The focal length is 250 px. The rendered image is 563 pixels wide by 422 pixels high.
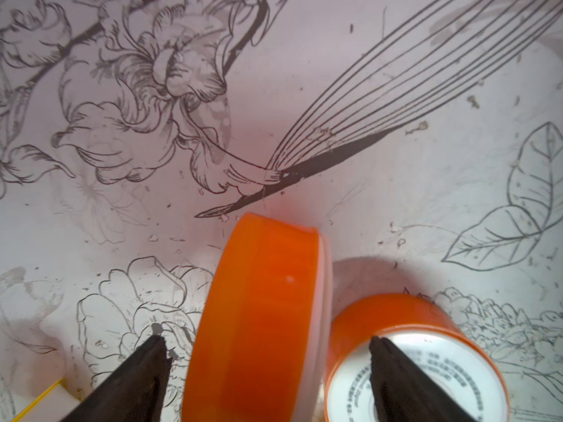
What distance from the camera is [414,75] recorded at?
10.5 cm

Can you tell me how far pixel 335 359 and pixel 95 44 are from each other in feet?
0.55

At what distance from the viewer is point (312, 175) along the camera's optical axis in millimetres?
115

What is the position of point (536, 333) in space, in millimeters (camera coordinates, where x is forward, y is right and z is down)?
(123, 117, 53)

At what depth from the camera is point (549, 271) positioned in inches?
4.60

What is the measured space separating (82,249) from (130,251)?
0.089 ft

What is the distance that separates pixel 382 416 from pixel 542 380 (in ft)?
0.32

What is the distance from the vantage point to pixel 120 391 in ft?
0.22

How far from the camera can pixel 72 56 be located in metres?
0.11

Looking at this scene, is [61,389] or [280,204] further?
[61,389]

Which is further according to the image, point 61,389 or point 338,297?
point 61,389

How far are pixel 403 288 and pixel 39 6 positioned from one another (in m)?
0.21

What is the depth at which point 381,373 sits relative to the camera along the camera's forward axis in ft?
0.30

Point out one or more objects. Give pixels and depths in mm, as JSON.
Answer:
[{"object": "flat orange roll", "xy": [458, 369], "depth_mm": 95}]

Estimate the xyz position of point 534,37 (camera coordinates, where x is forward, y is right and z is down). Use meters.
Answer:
(0.100, 0.097, -0.062)

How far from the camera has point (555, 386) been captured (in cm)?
12.7

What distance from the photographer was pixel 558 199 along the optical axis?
11.1 centimetres
